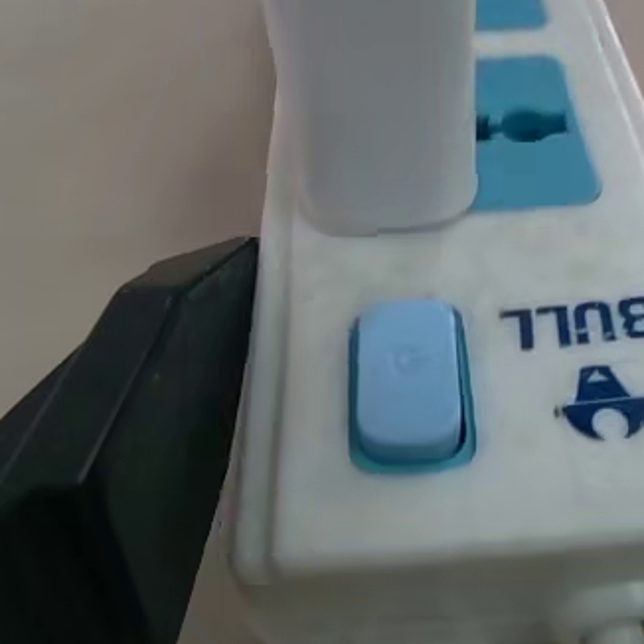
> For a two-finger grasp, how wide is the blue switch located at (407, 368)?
around 1.2 centimeters
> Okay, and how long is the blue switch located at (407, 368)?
around 1.9 centimeters
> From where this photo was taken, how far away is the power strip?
around 7.7 centimeters
